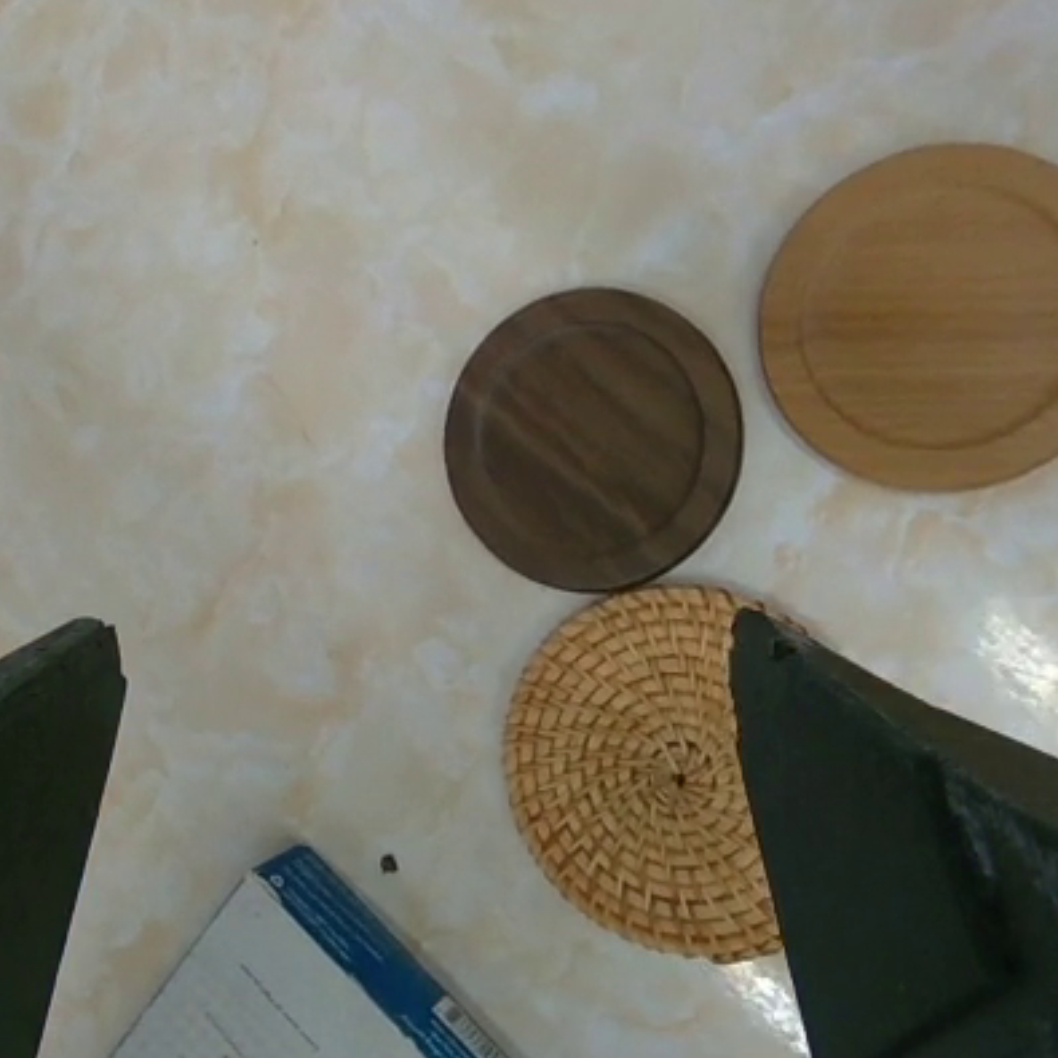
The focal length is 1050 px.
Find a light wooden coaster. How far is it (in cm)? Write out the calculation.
Location: (949, 314)
Endpoints: (950, 143), (950, 491)
Size in the image = 491 - 143 = 348 px
True size ≈ 9.1 cm
Distance = focal length · true size / size in the image = 1050 · 9.1 / 348 = 27.5 cm
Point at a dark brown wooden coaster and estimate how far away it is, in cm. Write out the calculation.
Location: (593, 437)
Endpoints: (525, 576), (662, 303)
Size in the image = √((662 - 525)² + (576 - 303)²) = 305 px
True size ≈ 9.0 cm
Distance = focal length · true size / size in the image = 1050 · 9.0 / 305 = 31.0 cm
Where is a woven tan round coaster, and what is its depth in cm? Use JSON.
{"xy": [654, 770], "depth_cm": 30.2}
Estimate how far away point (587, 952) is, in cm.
31.6
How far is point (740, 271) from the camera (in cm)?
29.7
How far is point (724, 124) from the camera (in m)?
0.30
